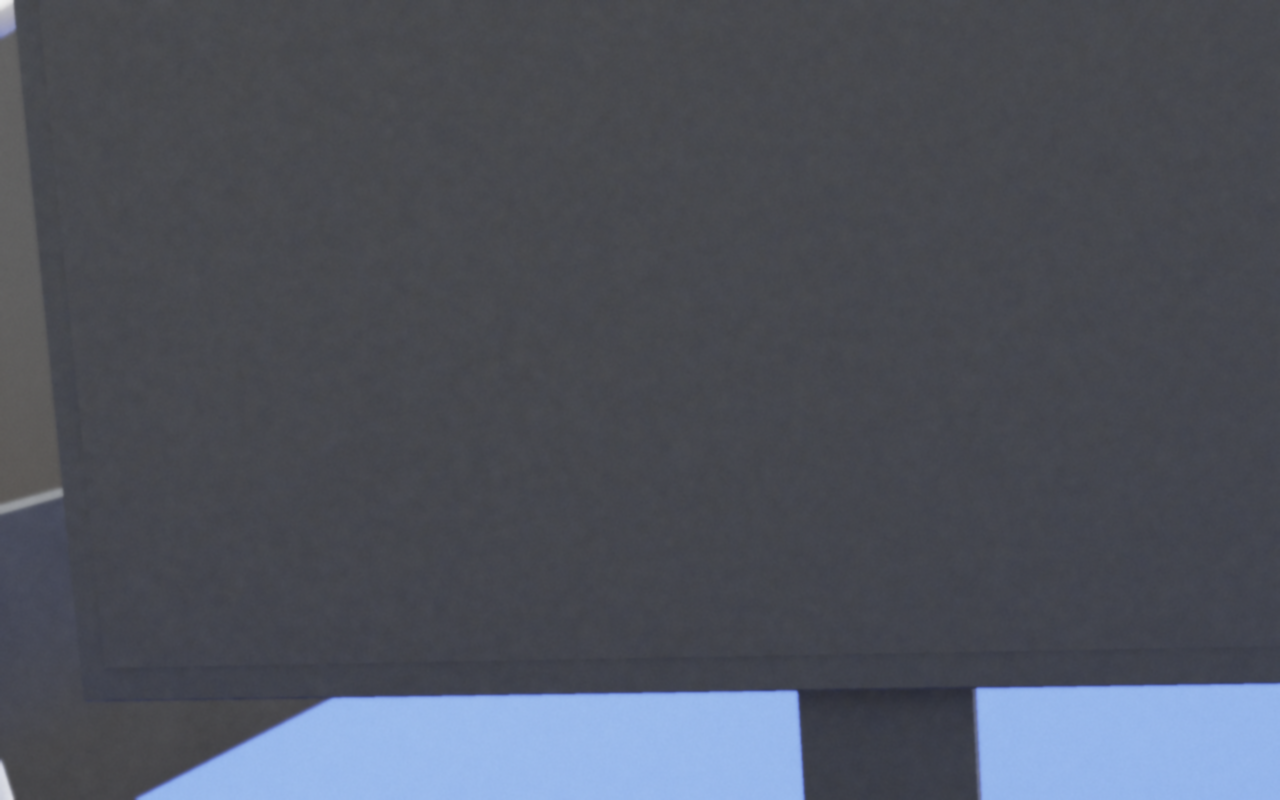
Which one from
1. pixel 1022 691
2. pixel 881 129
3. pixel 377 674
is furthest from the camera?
pixel 1022 691

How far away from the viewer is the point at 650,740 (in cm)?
108.6

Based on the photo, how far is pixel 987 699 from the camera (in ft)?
3.67

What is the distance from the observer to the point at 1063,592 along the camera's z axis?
2.129 ft

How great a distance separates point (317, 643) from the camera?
2.288 ft

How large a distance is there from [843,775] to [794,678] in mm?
38

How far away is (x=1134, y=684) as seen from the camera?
0.65 m

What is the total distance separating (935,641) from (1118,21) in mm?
194

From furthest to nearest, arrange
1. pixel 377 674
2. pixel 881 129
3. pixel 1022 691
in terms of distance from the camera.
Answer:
pixel 1022 691 → pixel 377 674 → pixel 881 129

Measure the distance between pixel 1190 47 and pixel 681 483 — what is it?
200 millimetres

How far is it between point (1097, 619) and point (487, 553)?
7.50 inches

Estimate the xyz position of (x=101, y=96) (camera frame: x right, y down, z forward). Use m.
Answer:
(-0.172, -0.097, 0.687)

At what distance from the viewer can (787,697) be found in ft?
3.77

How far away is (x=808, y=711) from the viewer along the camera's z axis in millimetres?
679

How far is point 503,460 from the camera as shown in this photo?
2.221ft

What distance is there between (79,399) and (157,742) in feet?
1.89

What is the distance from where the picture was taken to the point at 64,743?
45.64 inches

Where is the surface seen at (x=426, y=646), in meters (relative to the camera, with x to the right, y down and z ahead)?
(-0.069, 0.079, 0.690)

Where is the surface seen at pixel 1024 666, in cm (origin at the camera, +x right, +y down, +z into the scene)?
(11.7, 8.1, 65.5)

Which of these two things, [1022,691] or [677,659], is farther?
[1022,691]

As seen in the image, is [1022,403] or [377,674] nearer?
[1022,403]

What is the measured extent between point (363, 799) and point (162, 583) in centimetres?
34.1

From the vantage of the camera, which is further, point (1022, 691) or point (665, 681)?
point (1022, 691)
